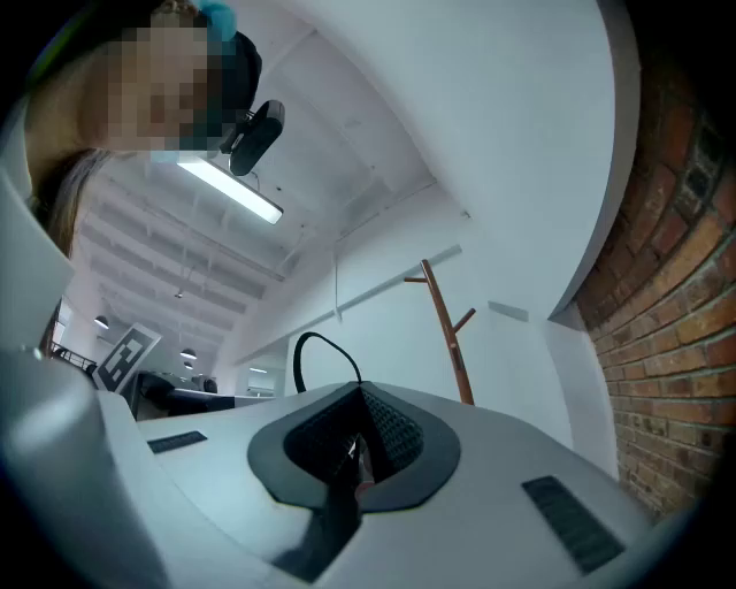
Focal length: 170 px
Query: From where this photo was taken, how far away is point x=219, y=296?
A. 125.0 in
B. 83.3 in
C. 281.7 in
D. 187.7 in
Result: A.
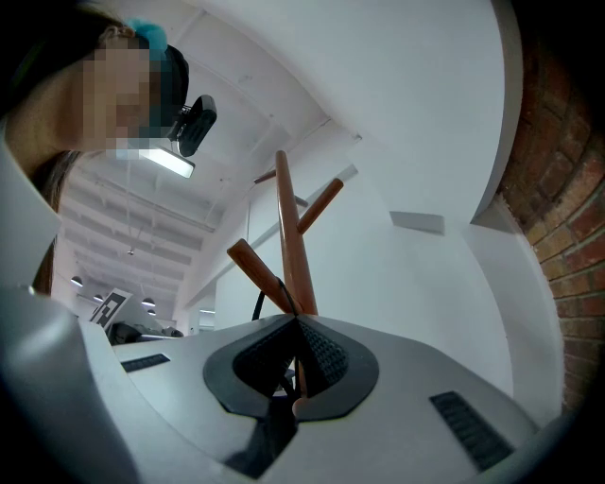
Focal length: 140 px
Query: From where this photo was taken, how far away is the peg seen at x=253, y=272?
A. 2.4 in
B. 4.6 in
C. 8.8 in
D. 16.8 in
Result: B.
